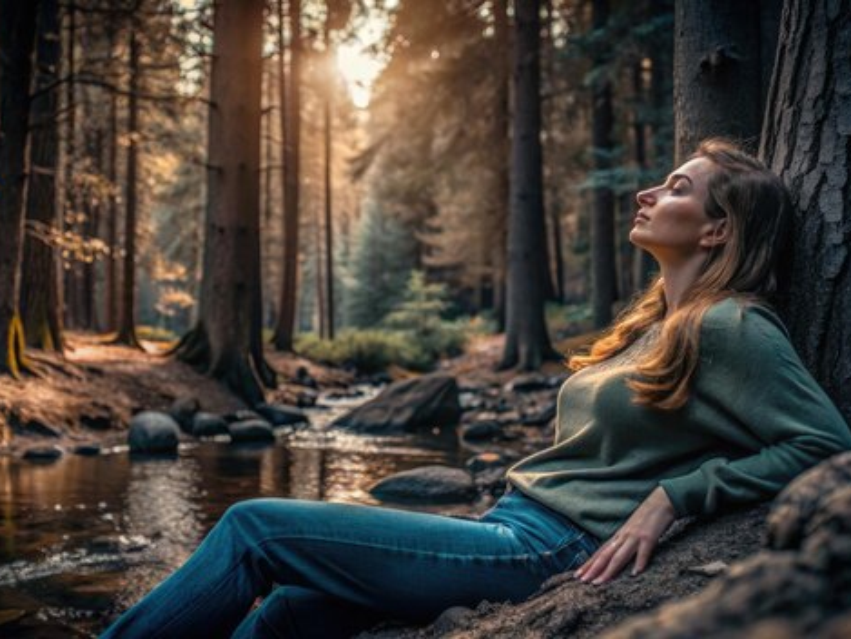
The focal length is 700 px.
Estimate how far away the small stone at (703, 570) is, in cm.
177.9
